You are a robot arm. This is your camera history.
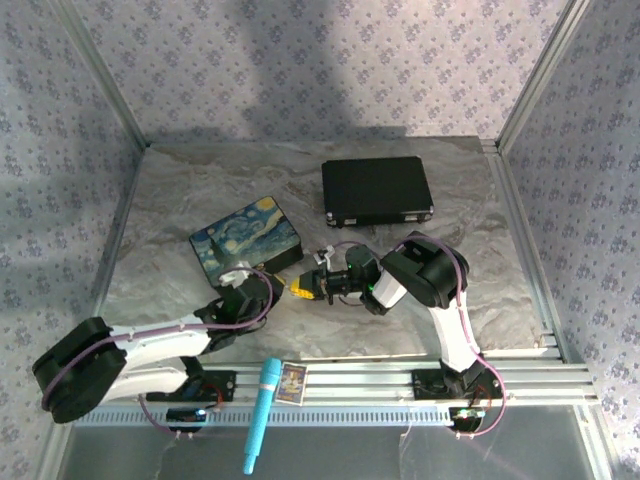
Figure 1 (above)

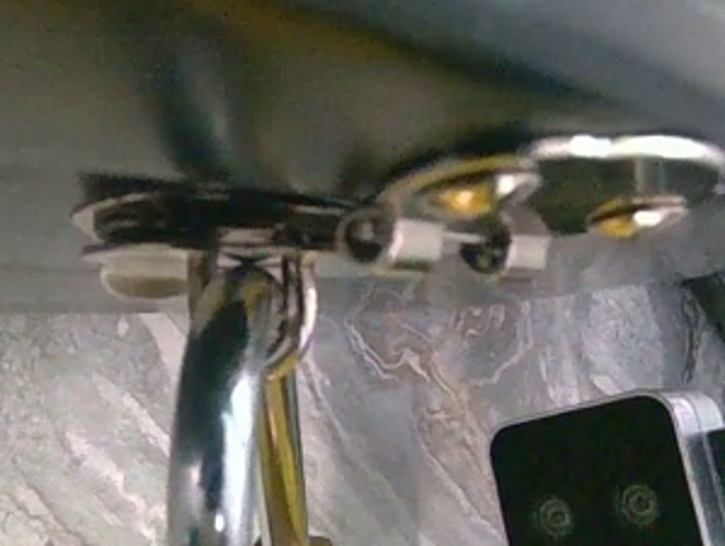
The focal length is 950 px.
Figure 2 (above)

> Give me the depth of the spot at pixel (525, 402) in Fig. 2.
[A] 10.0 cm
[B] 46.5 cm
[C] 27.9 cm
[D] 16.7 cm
[C]
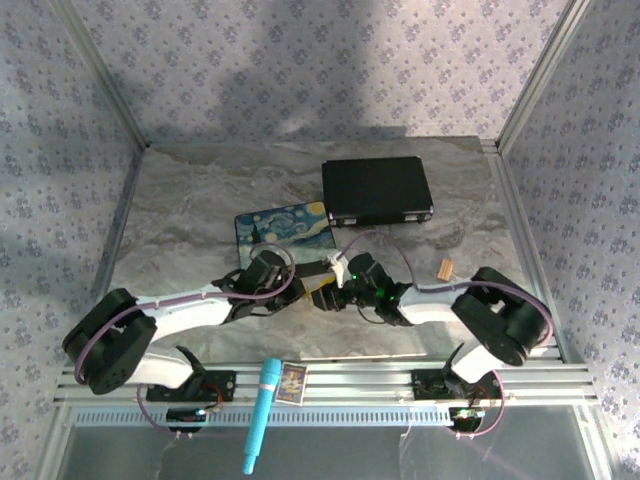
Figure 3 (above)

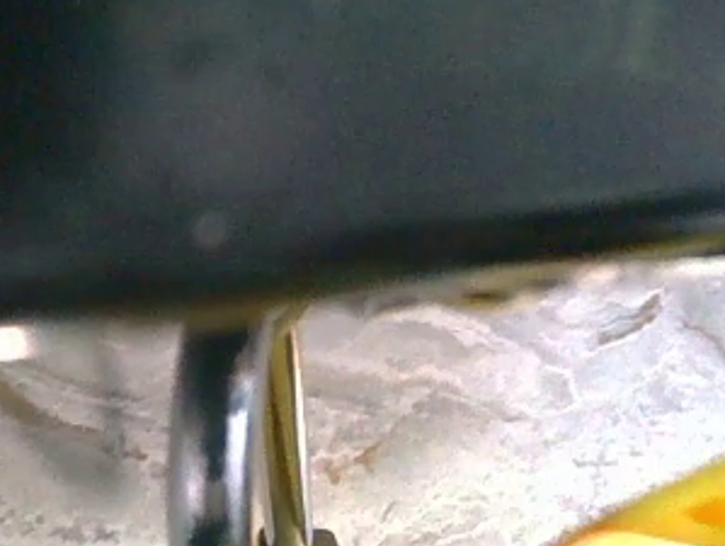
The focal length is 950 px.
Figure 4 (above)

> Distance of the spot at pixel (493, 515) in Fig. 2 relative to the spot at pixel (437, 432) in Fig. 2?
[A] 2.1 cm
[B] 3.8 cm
[B]
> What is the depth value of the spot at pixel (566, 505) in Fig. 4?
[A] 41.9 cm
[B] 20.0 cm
[B]
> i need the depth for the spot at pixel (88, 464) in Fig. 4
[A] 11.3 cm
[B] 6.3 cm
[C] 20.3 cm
[A]
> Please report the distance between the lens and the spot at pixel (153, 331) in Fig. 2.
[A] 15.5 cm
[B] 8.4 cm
[A]
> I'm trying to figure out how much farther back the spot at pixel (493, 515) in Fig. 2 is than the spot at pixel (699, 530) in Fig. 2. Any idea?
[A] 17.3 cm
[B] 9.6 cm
[B]
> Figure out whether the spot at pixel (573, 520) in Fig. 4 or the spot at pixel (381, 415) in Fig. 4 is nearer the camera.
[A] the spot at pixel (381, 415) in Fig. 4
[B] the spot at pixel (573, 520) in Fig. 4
[A]
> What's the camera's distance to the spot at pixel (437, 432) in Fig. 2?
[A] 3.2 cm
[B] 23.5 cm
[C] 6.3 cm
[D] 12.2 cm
[B]
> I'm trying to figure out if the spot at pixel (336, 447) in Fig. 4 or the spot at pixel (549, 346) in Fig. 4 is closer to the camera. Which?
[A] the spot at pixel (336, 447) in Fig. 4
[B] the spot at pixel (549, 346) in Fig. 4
[A]
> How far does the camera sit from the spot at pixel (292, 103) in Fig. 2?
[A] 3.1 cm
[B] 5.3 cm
[B]
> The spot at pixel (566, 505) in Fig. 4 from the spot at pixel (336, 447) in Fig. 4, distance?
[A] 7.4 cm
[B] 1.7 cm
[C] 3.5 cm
[A]
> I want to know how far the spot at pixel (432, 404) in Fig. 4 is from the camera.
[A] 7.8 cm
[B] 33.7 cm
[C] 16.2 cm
[C]
